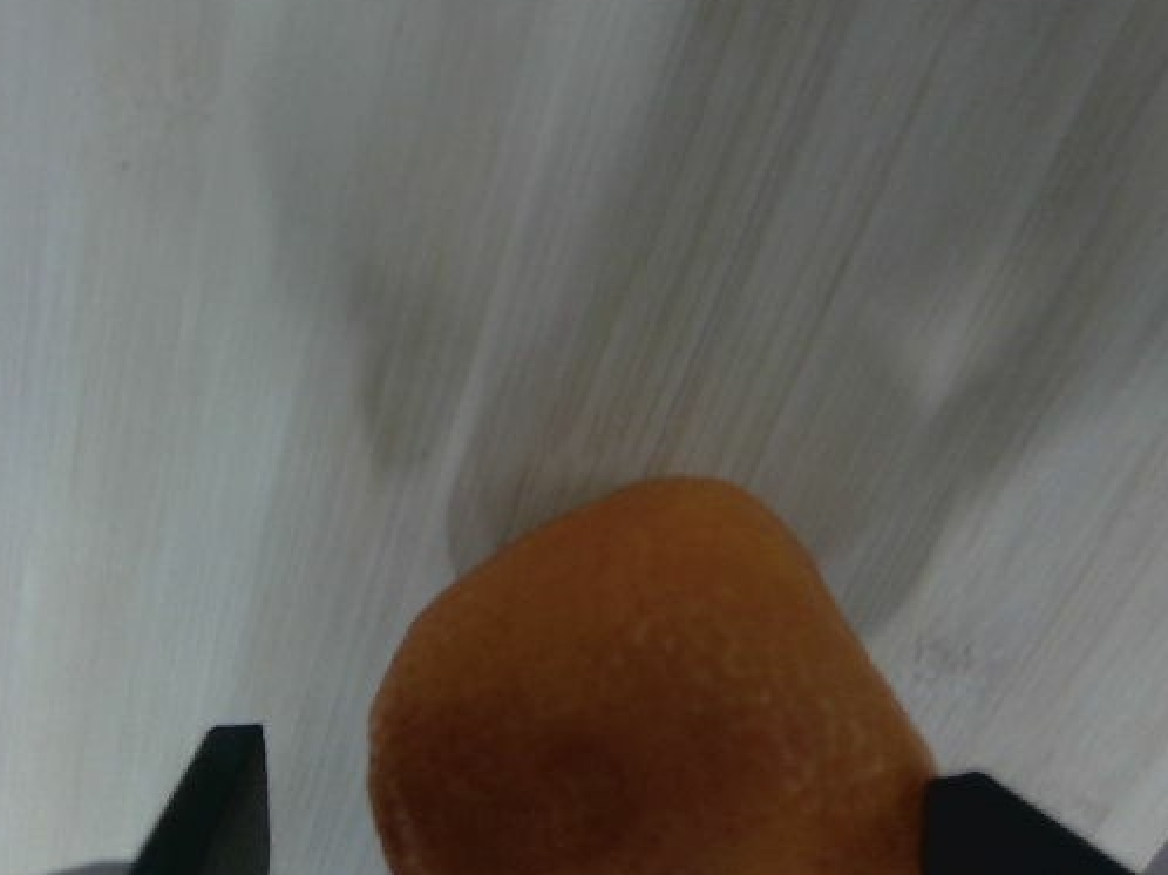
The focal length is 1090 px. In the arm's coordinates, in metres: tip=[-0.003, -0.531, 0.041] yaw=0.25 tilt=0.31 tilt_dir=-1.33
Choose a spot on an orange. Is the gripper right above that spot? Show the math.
Orange: pixel (650, 711)
Where the gripper would land: (575, 613)
Offset right in the picture ≈ 0.006 m
Offset up in the picture ≈ 0.024 m, after correcting for the viewing angle (in raw pixels, the point is below the landing spot)
Picture right, in the arm's axes = (cos(yaw), sin(yaw)) = (cos(0.25), sin(0.25)) = (0.969, 0.247)
Picture up, in the arm's axes = (-sin(yaw), cos(yaw)) = (-0.247, 0.969)
Move = offset right × picture right + offset up × picture up = 0.006 × (0.969, 0.247) + 0.024 × (-0.247, 0.969) = (0.000, 0.025) m
Target = tip + move = (-0.003, -0.531) + (0.000, 0.025) = (-0.003, -0.506) m
Distance to move = √(0.000² + 0.025²) = 0.025 m
Lined up (within 0.02 m)? 0.025 ≥ 0.02, so no
